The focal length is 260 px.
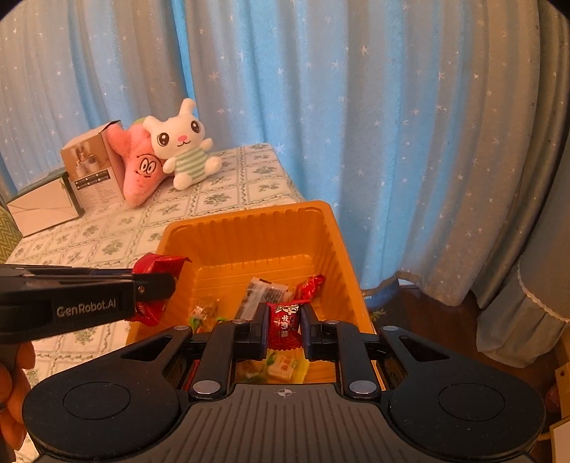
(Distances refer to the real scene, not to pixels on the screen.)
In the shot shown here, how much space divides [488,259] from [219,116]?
1200mm

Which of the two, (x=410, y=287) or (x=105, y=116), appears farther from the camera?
(x=410, y=287)

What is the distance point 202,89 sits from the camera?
1.994ft

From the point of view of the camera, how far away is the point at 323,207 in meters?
0.331

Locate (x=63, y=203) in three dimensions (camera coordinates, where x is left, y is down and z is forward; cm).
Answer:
(55.8, -11.0, 50.2)

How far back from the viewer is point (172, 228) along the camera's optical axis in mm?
332

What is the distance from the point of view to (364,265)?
1.035 meters

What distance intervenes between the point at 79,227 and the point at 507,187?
1.265 meters

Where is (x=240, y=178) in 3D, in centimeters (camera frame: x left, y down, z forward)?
(9.3, -14.5, 55.5)

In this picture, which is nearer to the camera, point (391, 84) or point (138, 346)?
point (138, 346)

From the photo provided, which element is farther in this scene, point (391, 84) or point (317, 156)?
point (317, 156)

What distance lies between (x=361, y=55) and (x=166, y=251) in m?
0.662

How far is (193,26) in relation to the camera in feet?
1.582

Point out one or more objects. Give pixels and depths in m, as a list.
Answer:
- dark printed packet (265, 293): 0.289 m
- small red candy packet (283, 326): 0.129 m
- cardboard box (93, 171): 0.499 m
- red wrapped candy (311, 286): 0.291 m
- white plush rabbit (183, 146): 0.503 m
- pink plush star (141, 167): 0.525 m

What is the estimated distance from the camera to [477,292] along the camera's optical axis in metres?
1.033

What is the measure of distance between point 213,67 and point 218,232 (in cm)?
51.5

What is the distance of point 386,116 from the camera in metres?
0.638

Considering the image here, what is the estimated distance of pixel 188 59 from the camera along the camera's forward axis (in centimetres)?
55.9
